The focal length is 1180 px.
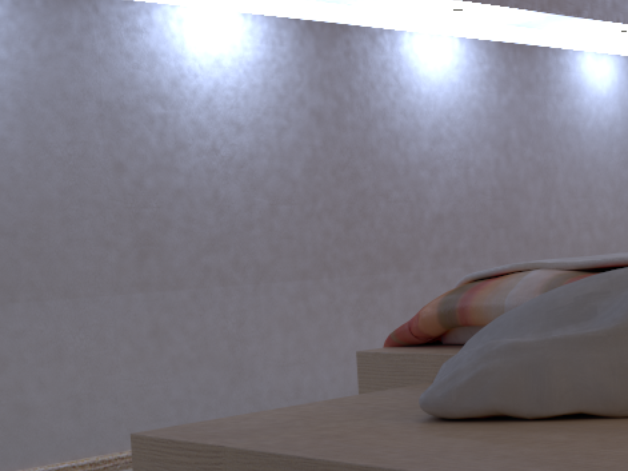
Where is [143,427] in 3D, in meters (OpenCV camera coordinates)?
(-0.48, 0.54, 3.35)

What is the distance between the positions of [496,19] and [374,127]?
710 mm

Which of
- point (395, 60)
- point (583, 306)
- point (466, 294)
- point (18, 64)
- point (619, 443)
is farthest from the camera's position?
point (395, 60)

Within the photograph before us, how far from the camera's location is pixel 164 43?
3.46m

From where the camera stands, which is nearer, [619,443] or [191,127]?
[619,443]

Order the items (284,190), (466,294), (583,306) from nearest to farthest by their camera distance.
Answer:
(583,306) < (466,294) < (284,190)

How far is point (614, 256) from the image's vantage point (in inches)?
89.7

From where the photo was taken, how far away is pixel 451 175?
4185 mm

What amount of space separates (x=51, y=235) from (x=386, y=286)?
122cm

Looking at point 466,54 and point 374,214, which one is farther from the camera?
point 466,54

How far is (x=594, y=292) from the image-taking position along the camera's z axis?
1.78 metres

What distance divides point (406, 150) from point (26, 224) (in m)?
1.42

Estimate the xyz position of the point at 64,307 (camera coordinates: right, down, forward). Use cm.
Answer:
(-67, 19, 321)

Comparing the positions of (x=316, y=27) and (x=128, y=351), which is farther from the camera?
(x=316, y=27)

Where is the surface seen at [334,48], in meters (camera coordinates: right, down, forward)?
(0.07, -0.61, 3.87)

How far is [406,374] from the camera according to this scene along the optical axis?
2.25 metres

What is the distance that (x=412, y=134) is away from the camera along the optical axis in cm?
407

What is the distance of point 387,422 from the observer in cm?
171

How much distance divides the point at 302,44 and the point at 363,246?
68 cm

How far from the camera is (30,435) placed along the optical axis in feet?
10.3

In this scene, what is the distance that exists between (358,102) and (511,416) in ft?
7.72

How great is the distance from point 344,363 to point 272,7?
1154 mm

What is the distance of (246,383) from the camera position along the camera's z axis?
3574mm
